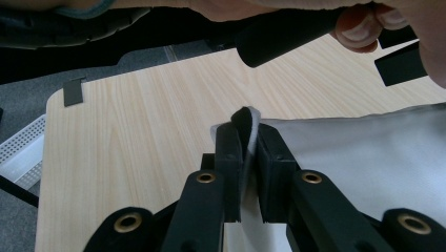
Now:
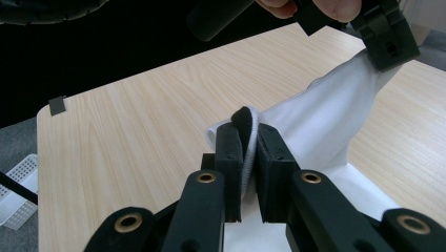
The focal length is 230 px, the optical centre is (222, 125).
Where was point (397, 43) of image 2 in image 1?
moved
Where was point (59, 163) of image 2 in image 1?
[68, 183]
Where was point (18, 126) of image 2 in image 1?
[35, 81]
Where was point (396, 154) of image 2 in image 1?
out of view
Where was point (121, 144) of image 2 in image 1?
[152, 167]
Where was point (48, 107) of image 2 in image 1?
[62, 93]
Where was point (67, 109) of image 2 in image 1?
[85, 99]
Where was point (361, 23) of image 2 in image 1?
moved
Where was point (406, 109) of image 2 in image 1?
out of view
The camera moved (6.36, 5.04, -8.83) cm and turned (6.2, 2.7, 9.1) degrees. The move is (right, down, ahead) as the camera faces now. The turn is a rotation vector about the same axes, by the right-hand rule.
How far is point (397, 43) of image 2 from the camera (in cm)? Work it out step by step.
Match in image 1: it moved, so can't triangulate
Estimated depth ~ 13.4 cm
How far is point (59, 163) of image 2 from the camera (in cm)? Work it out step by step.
Match in image 1: (68, 183)
Lens distortion: small
Without the rotation = (68, 183) rotated by (-6.2, -2.7, -9.1) degrees = (59, 239)
Shift in y = 239 - 163 = 76 px
Pixels from centre = 239 - 125 = 114 px
Depth = (focal length * move down - pixels from centre * move ahead) / shift = (230 * 5.04 - 114 * (-8.83)) / 76 = (1159.2 - (-1006.62)) / 76 = 2165.82 / 76 = 28.5 cm
